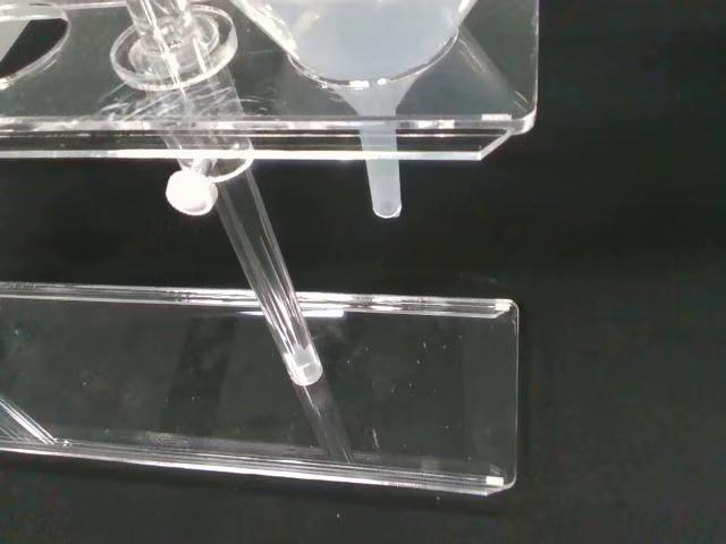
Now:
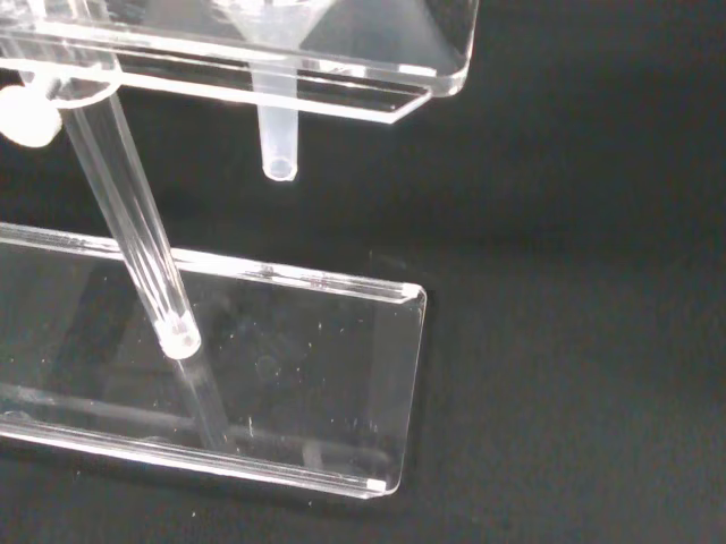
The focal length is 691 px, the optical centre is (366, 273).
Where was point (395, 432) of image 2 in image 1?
[505, 432]
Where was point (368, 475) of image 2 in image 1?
[485, 473]
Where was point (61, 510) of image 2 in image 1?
[224, 524]
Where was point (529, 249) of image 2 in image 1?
[609, 254]
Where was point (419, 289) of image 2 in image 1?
[510, 303]
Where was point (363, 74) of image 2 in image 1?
[452, 126]
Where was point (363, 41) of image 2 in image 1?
[448, 101]
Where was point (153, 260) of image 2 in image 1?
[281, 300]
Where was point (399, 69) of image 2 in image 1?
[482, 118]
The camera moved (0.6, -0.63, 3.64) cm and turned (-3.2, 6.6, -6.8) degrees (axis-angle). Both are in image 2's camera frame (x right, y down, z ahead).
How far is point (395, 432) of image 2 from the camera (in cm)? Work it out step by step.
Same point in image 1: (505, 432)
Lens distortion: small
With the camera's turn undone = (505, 432) rotated by (3.2, -6.6, 6.8) degrees = (406, 400)
Shift in y = 400 - 432 = -32 px
Pixels from centre = 400 - 273 = 127 px
Depth = (focal length × move down - pixels from centre × move ahead) / shift = (691 × (-0.63) - 127 × 3.64) / (-32) = (-435.33 - 462.28) / (-32) = -897.61 / (-32) = 28.1 cm
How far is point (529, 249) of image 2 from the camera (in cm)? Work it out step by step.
Same point in image 1: (609, 254)
Lens distortion: small
With the camera's turn undone = (609, 254) rotated by (3.2, -6.6, 6.8) degrees = (526, 240)
Shift in y = 240 - 249 = -9 px, too small to triangulate
Depth by eye ≈ 33.5 cm
